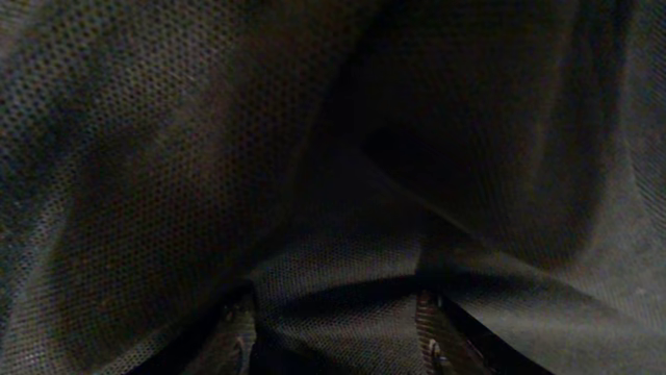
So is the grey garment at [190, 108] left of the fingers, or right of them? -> left
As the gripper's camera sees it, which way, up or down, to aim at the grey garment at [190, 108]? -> up
